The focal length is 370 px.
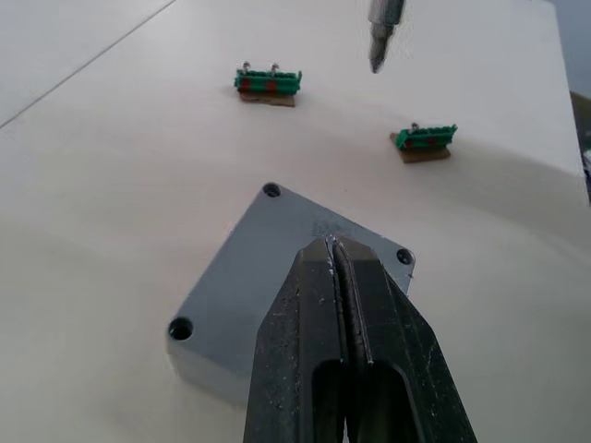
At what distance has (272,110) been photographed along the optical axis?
0.270 metres

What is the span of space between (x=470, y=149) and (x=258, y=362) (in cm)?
29.4

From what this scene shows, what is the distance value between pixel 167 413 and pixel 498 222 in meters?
0.240

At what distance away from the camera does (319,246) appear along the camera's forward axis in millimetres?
82

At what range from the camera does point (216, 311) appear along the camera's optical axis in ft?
0.399

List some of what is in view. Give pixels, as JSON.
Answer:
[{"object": "lid", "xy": [277, 267]}]

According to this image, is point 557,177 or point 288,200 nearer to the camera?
point 288,200

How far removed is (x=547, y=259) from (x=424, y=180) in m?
0.101

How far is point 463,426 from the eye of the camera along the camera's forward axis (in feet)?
0.173

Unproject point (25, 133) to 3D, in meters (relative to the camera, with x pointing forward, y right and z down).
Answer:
(0.212, -0.161, -0.052)

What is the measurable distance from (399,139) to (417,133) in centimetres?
1.4

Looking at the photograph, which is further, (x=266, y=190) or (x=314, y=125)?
(x=314, y=125)

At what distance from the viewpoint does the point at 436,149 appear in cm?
28.3

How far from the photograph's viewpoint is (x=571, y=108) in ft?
1.257

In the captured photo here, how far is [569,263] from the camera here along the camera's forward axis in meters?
0.254

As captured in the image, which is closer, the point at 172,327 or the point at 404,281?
the point at 172,327

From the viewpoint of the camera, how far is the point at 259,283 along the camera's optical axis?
0.130 meters

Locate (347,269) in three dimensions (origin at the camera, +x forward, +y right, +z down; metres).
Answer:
(0.074, 0.010, 0.010)
